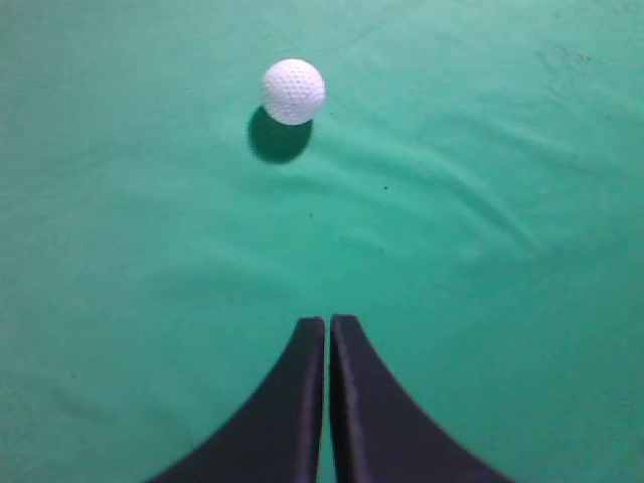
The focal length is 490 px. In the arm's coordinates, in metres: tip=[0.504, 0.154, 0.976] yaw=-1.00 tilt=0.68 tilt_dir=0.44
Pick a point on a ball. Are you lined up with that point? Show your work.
Ball: at (294, 85)
Going straight down, the gripper lands at: (294, 370)
Offset right in the picture ≈ -0.007 m
Offset up in the picture ≈ 0.155 m
Picture right, in the arm's axes = (cos(yaw), sin(yaw)) = (cos(-1.00), sin(-1.00)) = (0.540, -0.841)
Picture up, in the arm's axes = (-sin(yaw), cos(yaw)) = (0.841, 0.540)
Move = offset right × picture right + offset up × picture up = -0.007 × (0.540, -0.841) + 0.155 × (0.841, 0.540) = (0.127, 0.090) m
New position = tip + move = (0.504, 0.154) + (0.127, 0.090) = (0.631, 0.244) m
Length of the move = √(0.127² + 0.090²) = 0.156 m
Lined up (within 0.02 m)? 0.156 ≥ 0.02, so no
